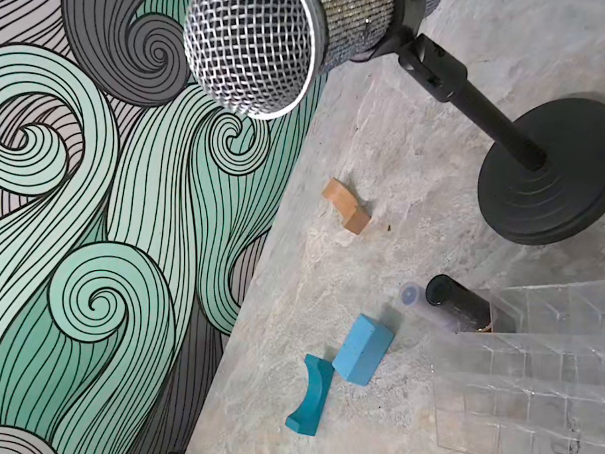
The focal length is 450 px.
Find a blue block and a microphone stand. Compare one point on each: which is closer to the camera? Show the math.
Blue block: at (370, 338), depth ≈ 41.1 cm
Microphone stand: at (560, 155), depth ≈ 32.0 cm
Comparison: 32.0 < 41.1
Answer: microphone stand
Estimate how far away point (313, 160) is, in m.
0.59
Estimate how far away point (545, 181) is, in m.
0.33
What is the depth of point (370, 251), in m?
0.46
